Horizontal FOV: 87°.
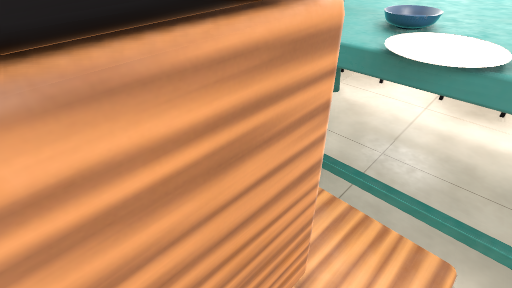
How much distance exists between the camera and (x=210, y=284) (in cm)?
26.5

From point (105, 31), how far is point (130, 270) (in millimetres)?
148

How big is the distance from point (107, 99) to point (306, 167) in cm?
23.3

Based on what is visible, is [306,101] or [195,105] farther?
[306,101]

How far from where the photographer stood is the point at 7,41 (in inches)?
3.88

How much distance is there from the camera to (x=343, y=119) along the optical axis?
1896mm

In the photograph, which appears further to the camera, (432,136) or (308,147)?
(432,136)

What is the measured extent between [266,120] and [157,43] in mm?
106

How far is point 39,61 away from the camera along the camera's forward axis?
0.362 ft

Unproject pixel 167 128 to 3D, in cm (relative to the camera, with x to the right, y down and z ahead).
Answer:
(-5.1, -0.9, 15.6)

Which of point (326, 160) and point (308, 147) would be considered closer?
point (308, 147)

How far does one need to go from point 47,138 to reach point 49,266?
7.2cm

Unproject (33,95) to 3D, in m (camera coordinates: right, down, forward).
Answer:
(-0.088, -0.019, 0.107)

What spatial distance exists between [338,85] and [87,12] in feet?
7.46

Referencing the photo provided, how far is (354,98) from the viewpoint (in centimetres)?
214.0

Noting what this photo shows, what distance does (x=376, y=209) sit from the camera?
125.8cm

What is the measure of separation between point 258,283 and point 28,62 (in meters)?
0.34

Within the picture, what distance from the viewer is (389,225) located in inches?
46.71

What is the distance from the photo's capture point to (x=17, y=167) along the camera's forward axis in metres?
0.11

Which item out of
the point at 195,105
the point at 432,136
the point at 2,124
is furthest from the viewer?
the point at 432,136

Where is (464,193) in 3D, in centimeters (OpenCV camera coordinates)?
(101.6, 24.1, 132.0)

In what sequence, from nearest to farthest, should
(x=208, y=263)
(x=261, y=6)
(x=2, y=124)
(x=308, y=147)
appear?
(x=2, y=124) → (x=261, y=6) → (x=208, y=263) → (x=308, y=147)

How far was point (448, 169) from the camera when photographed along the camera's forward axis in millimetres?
1458
